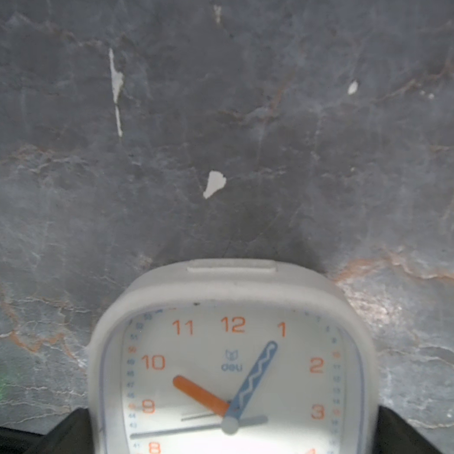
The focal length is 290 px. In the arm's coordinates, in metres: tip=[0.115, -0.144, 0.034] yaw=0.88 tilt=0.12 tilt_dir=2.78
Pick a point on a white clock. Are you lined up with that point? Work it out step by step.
White clock: pixel (232, 387)
Going straight down, the gripper lands at: (233, 418)
Error right in the picture ≈ 0.000 m
Error up in the picture ≈ 0.011 m
Picture right, in the arm's axes = (cos(yaw), sin(yaw)) = (cos(0.88), sin(0.88)) = (0.637, 0.771)
Picture up, in the arm's axes = (-sin(yaw), cos(yaw)) = (-0.771, 0.637)
Move = error right * picture right + error up * picture up = 0.000 * (0.637, 0.771) + 0.011 * (-0.771, 0.637) = (-0.008, 0.007) m
Target = tip + move = (0.115, -0.144) + (-0.008, 0.007) = (0.107, -0.137) m
Distance to move = sqrt((-0.008)^2 + 0.007^2) = 0.011 m
Lined up (within 0.02 m)? 0.011 < 0.02, so yes
